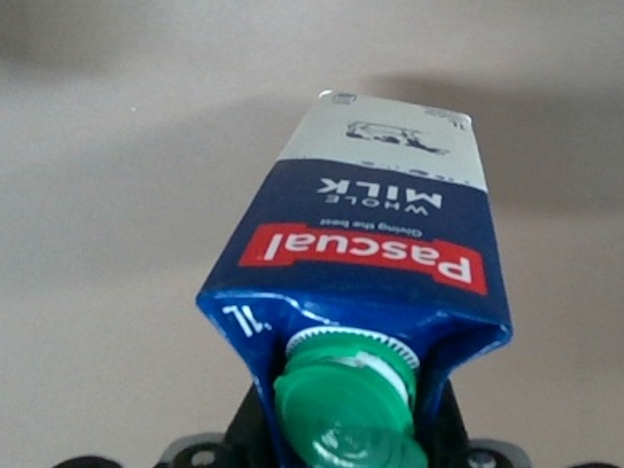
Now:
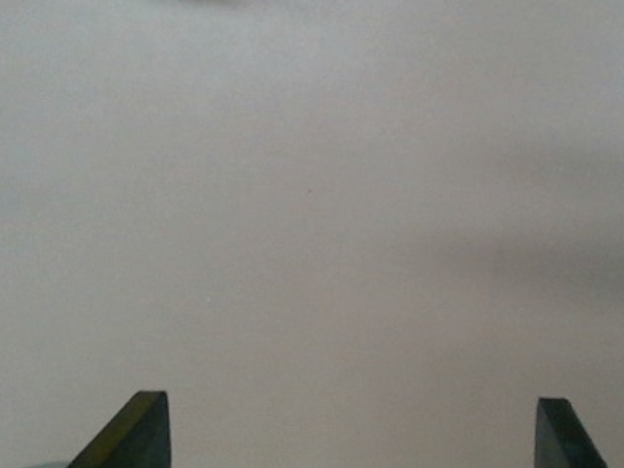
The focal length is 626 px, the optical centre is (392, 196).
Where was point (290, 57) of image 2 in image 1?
[213, 125]
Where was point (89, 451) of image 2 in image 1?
on the gripper
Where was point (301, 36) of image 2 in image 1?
[219, 91]
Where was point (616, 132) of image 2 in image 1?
out of view
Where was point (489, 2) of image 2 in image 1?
out of view
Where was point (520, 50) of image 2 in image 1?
[548, 24]
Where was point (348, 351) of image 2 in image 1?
out of view
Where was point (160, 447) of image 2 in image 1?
on the gripper
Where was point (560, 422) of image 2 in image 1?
on the gripper
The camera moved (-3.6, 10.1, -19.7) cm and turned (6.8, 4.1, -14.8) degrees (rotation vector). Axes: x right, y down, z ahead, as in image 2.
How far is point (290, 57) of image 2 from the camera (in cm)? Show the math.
Same point in image 1: (213, 125)
Lens distortion: small
Without the rotation = (213, 125) rotated by (-6.8, -4.1, 14.8) degrees = (181, 148)
Parallax in x = 181 - 290 = -109 px
Pixels from centre = 181 - 392 = -211 px
Depth = (focal length × move right - pixels from centre × move ahead) / parallax = (626 × (-3.6) - (-211) × (-19.7)) / (-109) = (-2253.6 - 4156.7) / (-109) = -6410.3 / (-109) = 58.8 cm
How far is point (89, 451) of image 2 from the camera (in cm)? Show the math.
Same point in image 1: it moves with the camera, so can't triangulate
Depth by eye ≈ 12.0 cm
